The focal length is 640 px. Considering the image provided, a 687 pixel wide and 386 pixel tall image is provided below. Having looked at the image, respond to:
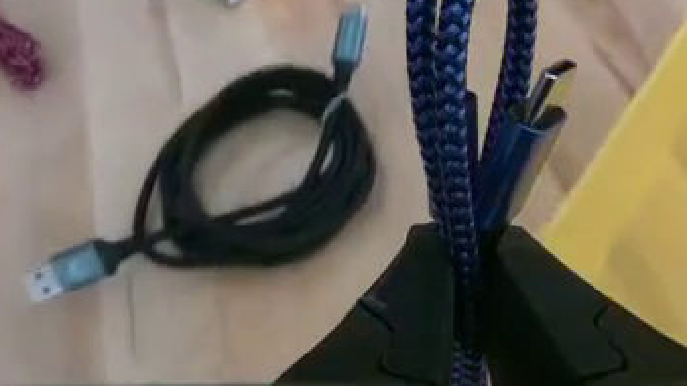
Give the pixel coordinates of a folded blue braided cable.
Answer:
[477, 34]

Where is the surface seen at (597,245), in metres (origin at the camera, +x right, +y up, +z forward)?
(0.091, -0.019, 0.221)

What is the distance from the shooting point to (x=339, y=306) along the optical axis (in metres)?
0.234

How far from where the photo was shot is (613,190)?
0.230m

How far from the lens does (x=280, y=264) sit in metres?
0.248

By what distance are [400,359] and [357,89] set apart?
227 millimetres

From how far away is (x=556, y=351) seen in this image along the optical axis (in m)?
0.066

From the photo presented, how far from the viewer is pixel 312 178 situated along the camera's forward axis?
251 millimetres

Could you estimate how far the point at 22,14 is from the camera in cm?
36.6

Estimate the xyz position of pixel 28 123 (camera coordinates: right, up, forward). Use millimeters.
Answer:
(-148, 34, 320)

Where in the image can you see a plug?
(538,101)

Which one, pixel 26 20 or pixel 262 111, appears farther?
pixel 26 20

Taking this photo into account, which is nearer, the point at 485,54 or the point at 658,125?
the point at 658,125

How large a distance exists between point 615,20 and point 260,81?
0.157m

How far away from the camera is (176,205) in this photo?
257 mm

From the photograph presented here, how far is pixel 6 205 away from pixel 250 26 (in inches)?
5.29

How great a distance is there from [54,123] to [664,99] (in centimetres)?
27.4

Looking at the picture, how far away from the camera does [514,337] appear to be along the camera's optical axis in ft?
0.266

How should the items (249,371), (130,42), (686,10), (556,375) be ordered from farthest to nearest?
(130,42) > (686,10) > (249,371) > (556,375)
